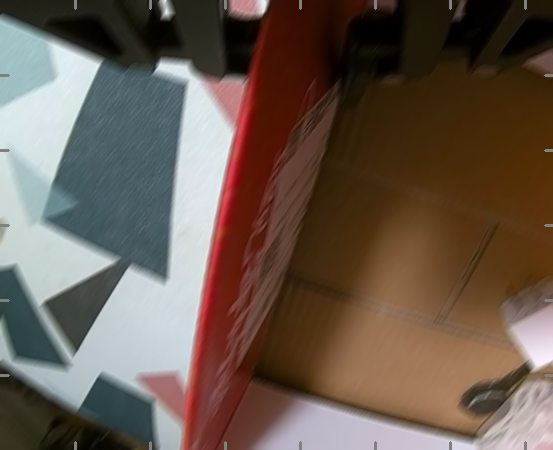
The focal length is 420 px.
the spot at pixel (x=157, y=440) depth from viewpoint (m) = 0.409
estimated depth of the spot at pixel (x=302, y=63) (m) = 0.096
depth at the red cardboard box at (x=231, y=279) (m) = 0.110
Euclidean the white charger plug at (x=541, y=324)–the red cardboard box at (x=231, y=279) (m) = 0.183
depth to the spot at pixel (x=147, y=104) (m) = 0.233
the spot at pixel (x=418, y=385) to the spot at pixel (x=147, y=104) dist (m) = 0.245
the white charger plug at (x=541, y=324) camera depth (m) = 0.198
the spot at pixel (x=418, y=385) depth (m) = 0.262
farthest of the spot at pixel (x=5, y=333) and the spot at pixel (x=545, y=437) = spot at pixel (x=5, y=333)
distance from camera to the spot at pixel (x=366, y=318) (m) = 0.248
